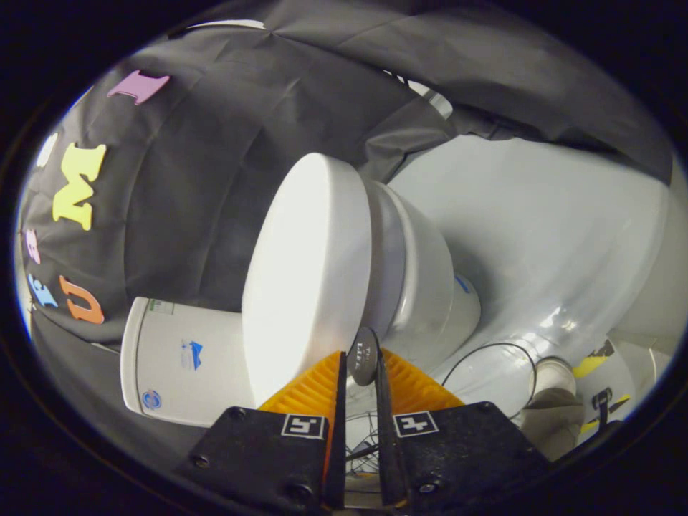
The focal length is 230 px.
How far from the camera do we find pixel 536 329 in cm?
28.6

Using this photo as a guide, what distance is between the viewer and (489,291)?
402mm

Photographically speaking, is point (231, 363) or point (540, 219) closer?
point (540, 219)

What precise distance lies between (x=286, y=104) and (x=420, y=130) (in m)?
0.479

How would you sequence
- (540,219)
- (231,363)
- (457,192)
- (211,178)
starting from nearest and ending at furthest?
(540,219) → (231,363) → (457,192) → (211,178)

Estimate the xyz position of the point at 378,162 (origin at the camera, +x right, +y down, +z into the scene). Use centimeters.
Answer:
(13.0, -44.0, 84.5)

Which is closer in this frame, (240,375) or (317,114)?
(240,375)

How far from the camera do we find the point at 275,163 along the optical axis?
0.801 meters

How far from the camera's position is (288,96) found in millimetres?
566

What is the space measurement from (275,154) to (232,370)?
2.708 ft

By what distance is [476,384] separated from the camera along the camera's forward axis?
0.331 meters

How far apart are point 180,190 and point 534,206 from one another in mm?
1084

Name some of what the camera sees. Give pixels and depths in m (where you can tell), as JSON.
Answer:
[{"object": "toilet lid", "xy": [307, 272]}, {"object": "bowl", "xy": [421, 276]}, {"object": "tank", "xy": [181, 359], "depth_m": 0.362}]

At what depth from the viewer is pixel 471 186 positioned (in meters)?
0.519

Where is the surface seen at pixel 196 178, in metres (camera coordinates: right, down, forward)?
(-0.557, -0.336, 0.678)

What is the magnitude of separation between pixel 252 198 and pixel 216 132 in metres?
0.357

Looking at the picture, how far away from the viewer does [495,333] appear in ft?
1.165

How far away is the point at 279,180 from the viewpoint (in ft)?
2.795
